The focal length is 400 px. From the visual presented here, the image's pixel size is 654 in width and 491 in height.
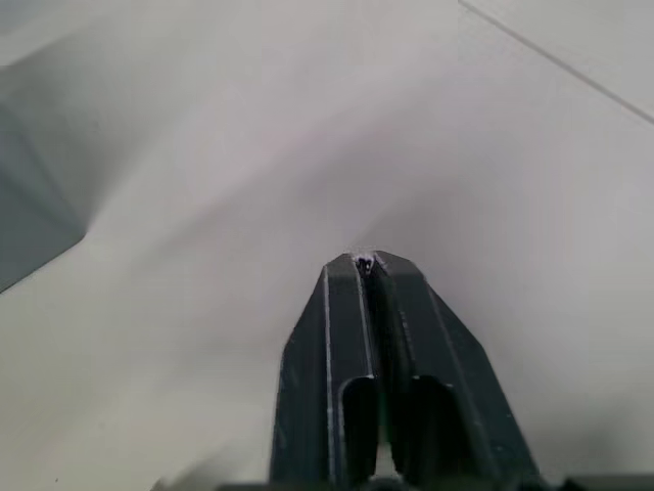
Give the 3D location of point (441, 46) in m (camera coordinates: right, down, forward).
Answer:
(0.044, -0.076, 0.154)

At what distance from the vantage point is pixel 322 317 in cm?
6.8

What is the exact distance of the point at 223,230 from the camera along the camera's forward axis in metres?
0.125

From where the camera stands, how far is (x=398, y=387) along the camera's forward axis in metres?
0.062

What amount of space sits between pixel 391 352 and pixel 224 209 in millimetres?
82

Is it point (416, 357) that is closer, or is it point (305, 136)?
point (416, 357)

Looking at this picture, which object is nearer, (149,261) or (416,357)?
(416,357)

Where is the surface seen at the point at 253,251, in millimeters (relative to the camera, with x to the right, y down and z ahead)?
(-22, 3, 121)

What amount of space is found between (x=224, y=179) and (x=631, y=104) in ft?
0.456

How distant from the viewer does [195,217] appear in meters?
0.129

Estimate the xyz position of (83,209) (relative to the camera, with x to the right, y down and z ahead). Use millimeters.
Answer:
(-82, -11, 133)

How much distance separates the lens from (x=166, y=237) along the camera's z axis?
126 millimetres

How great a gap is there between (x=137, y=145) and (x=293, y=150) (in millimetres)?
58

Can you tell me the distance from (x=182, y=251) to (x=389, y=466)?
8.6cm

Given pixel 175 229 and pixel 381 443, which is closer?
pixel 381 443

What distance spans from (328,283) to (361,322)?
0.011 m

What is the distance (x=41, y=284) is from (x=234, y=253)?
0.201 feet

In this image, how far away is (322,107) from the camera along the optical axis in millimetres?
144

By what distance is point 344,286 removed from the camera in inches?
2.91

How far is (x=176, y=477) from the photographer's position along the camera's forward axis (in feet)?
0.291

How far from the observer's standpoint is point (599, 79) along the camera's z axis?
0.456 feet
